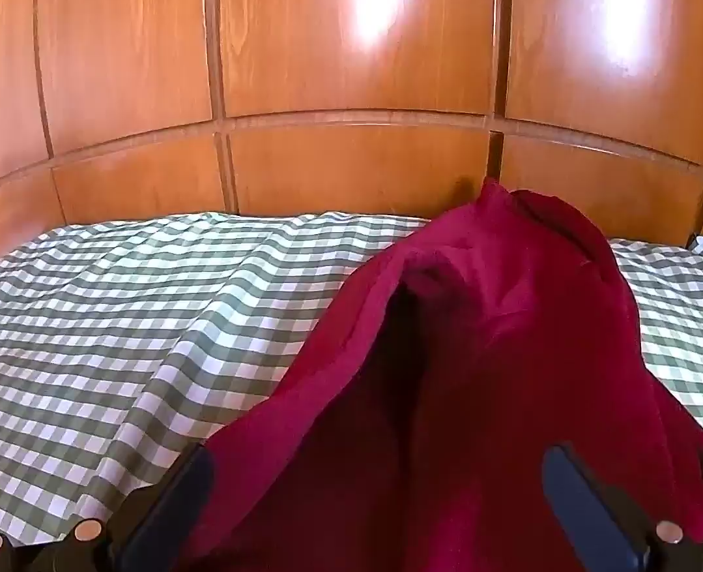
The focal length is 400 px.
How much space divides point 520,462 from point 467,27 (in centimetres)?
51.1

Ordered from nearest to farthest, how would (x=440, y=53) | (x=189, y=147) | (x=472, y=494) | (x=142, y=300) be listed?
1. (x=472, y=494)
2. (x=142, y=300)
3. (x=440, y=53)
4. (x=189, y=147)

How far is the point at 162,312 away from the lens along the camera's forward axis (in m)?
0.374

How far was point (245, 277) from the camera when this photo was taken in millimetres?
388

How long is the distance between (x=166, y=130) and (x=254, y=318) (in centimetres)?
40.9

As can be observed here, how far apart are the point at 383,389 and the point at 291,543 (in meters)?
0.118

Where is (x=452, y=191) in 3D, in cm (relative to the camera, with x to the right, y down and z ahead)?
(14.5, -14.0, 56.1)

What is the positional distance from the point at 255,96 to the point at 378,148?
0.639ft

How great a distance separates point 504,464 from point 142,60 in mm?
687

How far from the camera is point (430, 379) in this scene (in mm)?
239

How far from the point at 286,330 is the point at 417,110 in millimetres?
361

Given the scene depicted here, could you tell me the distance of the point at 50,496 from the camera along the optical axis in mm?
183

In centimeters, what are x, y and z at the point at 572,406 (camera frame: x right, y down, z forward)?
(12.3, 6.4, 19.2)

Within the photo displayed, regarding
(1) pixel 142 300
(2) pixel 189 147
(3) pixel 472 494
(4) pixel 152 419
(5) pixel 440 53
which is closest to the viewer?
(3) pixel 472 494

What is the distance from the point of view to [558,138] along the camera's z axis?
49.1 cm

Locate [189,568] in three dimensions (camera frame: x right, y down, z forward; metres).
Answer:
(-0.085, 0.136, 0.151)

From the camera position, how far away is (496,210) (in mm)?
445

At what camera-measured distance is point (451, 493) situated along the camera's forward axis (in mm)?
167

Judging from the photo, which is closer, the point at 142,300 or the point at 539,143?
the point at 142,300

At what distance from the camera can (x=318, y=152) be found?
56.0 cm

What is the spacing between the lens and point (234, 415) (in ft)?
0.845

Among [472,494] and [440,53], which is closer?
[472,494]
